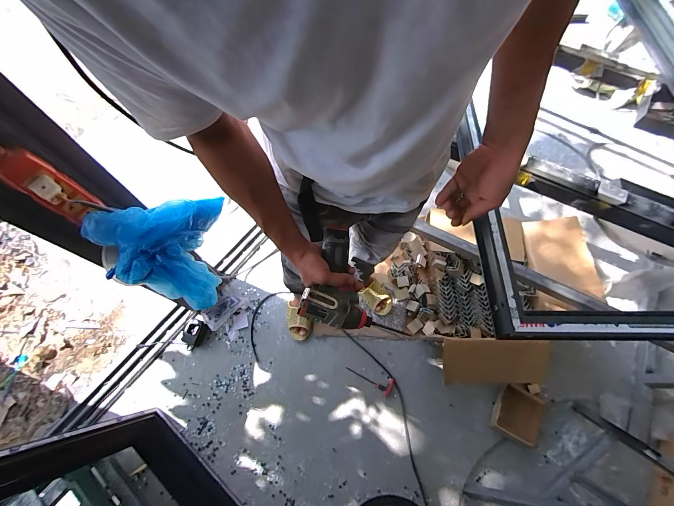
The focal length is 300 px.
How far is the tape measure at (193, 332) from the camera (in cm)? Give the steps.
Endpoints: (203, 321), (188, 346)
Physical size ~ 11.6 cm
Size in the image = sqrt((203 - 188)**2 + (346 - 321)**2) = 29 px
Depth = focal length * physical size / size in the image = 300 * 11.6 / 29 = 120.0 cm
